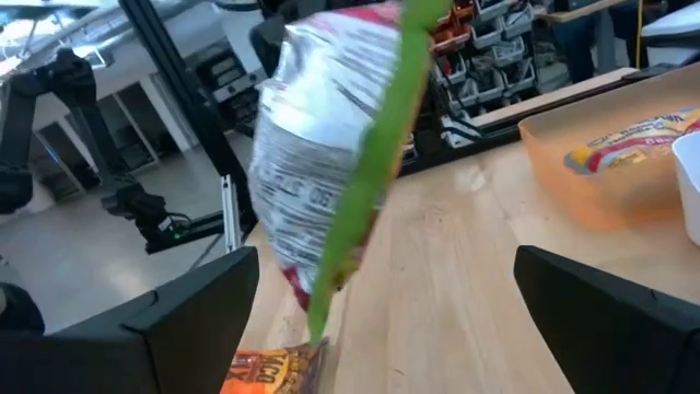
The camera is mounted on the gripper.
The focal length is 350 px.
To drag the orange bin at pixel (616, 198) toward the centre of the photo, which way should it be pulled, left or right? Answer: left
If we cropped this photo down to only its right half, would the part of the orange bin at pixel (616, 198) still be in it? Answer: yes
Which direction, left or right, do you sweep the brown packet at pixel (278, 371) to get it farther from the gripper, as the camera sees it? Answer: left
